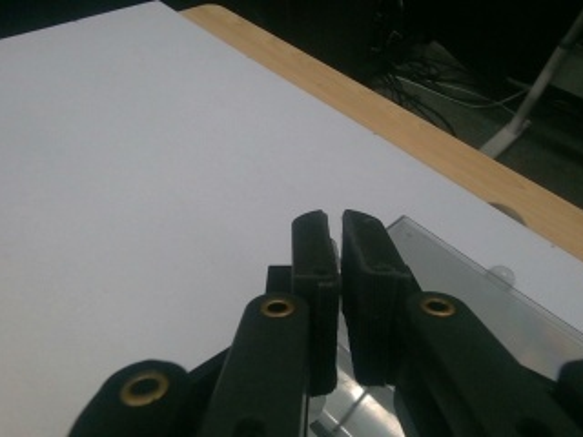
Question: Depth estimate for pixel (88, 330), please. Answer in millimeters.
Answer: 256 millimeters.

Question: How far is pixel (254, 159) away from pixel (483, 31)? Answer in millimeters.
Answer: 1694 millimeters.

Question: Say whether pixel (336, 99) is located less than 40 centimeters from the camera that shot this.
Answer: No.

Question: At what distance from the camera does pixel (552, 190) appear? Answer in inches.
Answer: 60.2 inches.

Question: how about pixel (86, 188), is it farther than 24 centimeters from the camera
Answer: Yes.

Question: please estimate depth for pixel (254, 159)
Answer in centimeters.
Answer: 38.1 centimeters.

